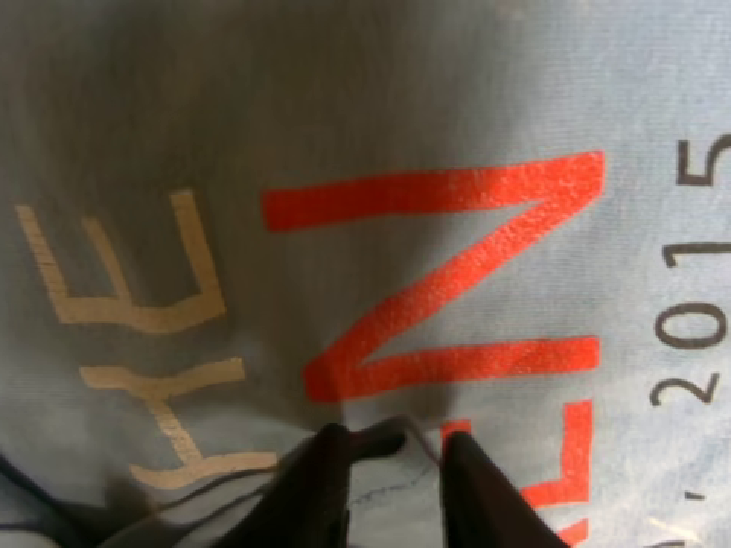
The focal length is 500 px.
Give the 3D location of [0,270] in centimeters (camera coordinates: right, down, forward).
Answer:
(-6.2, -0.1, 8.7)

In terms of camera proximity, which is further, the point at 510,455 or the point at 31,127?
the point at 510,455

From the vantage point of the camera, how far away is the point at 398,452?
10.2 cm

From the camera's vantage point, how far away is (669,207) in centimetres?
8.1

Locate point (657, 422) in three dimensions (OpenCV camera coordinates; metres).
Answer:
(0.063, 0.032, 0.102)

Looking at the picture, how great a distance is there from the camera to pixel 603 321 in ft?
0.298

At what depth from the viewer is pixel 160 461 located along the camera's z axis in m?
0.106

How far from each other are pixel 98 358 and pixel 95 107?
0.046 metres

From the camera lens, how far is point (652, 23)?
6.9 centimetres

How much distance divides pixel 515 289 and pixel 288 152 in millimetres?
46

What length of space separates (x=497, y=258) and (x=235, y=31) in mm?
54

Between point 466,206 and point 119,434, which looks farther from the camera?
point 119,434

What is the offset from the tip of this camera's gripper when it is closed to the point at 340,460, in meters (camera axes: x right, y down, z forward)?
(-0.010, -0.001, -0.008)

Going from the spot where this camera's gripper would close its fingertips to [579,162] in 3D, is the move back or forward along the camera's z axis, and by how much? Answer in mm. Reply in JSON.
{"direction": "back", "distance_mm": 17}

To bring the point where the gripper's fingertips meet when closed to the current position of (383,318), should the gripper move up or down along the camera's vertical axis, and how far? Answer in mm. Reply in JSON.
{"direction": "up", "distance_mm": 26}

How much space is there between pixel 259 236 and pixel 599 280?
6.1 centimetres

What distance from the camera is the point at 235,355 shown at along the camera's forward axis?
0.095 m

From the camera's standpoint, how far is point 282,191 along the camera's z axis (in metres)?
0.080

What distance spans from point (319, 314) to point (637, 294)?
0.193 feet

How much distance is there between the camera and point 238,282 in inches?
3.46

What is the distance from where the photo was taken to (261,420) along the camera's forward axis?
3.99 inches

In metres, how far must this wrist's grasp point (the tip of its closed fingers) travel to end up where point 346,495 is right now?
0.019

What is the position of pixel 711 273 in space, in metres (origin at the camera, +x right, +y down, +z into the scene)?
(0.064, 0.000, 0.086)

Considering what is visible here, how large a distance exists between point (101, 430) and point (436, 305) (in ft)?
0.236

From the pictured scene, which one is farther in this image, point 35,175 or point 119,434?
point 119,434
